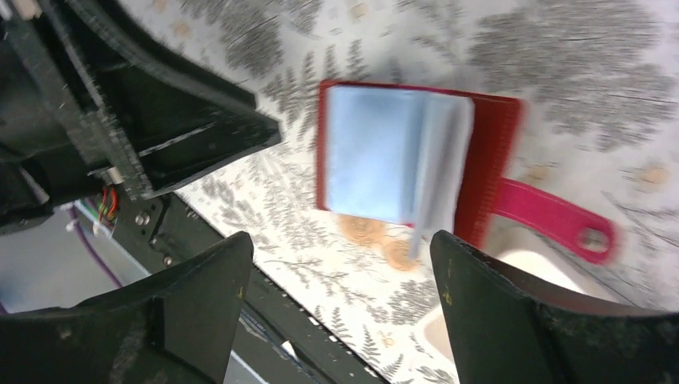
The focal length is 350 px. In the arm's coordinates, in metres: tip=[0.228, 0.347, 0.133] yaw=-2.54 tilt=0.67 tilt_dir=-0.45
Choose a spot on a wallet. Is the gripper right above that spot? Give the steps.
Wallet: at (413, 147)
Where the gripper would land: (399, 178)
Error right in the picture ~ 0.009 m
Error up in the picture ~ 0.023 m
Picture right, in the arm's axes = (cos(yaw), sin(yaw)) = (cos(-2.54), sin(-2.54)) = (-0.824, -0.566)
Picture up, in the arm's axes = (-sin(yaw), cos(yaw)) = (0.566, -0.824)
Move = error right * picture right + error up * picture up = 0.009 * (-0.824, -0.566) + 0.023 * (0.566, -0.824) = (0.006, -0.024) m
New position = tip + move = (0.228, 0.347) + (0.006, -0.024) = (0.234, 0.323) m
Distance to move = sqrt(0.006**2 + (-0.024)**2) = 0.025 m
Lined up (within 0.02 m)? 0.025 >= 0.02, so no
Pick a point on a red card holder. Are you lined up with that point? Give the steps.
Red card holder: at (496, 195)
Where the gripper would land: (399, 178)
Error right in the picture ~ 0.066 m
Error up in the picture ~ -0.009 m
Picture right, in the arm's axes = (cos(yaw), sin(yaw)) = (cos(-2.54), sin(-2.54)) = (-0.824, -0.566)
Picture up, in the arm's axes = (-sin(yaw), cos(yaw)) = (0.566, -0.824)
Move = error right * picture right + error up * picture up = 0.066 * (-0.824, -0.566) + (-0.009) * (0.566, -0.824) = (-0.059, -0.030) m
New position = tip + move = (0.228, 0.347) + (-0.059, -0.030) = (0.169, 0.317) m
Distance to move = sqrt((-0.059)**2 + (-0.030)**2) = 0.066 m
Lined up (within 0.02 m)? 0.066 >= 0.02, so no
